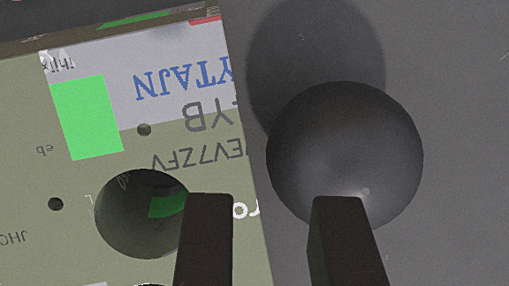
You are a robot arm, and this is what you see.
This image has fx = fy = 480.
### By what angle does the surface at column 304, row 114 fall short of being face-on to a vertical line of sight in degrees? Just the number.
70

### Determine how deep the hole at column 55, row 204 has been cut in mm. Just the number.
8

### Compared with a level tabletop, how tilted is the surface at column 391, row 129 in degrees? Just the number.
49

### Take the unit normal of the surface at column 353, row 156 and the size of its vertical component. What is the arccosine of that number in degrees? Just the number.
23

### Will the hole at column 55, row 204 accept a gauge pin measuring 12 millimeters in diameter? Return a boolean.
False

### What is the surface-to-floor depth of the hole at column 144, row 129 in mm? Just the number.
3

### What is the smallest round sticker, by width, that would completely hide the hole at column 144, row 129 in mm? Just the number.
5

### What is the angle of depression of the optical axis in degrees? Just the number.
67

